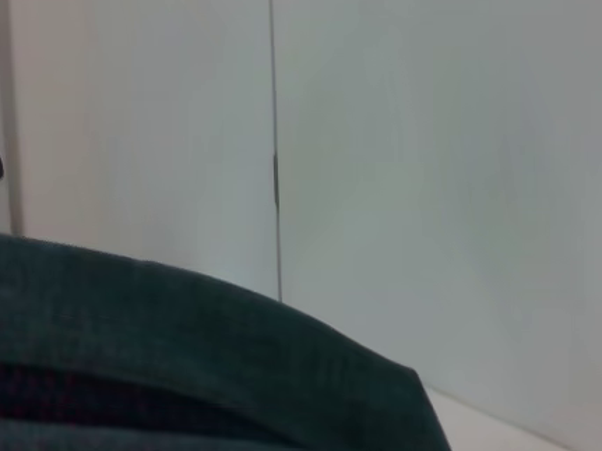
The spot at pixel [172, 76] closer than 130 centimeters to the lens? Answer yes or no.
yes
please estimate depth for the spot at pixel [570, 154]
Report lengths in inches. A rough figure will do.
Measured from the camera, the spot at pixel [570, 154] is 19 inches away.
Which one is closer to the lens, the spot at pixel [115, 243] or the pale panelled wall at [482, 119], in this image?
Of the two, the spot at pixel [115, 243] and the pale panelled wall at [482, 119], the one nearest the camera is the pale panelled wall at [482, 119].
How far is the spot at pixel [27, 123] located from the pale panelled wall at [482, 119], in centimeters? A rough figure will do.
The pale panelled wall at [482, 119] lies at a distance from the spot at pixel [27, 123] of about 81 centimeters.
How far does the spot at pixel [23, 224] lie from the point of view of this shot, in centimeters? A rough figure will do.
The z-distance from the camera to the spot at pixel [23, 224] is 126 centimeters.
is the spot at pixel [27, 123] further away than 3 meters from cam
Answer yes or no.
no
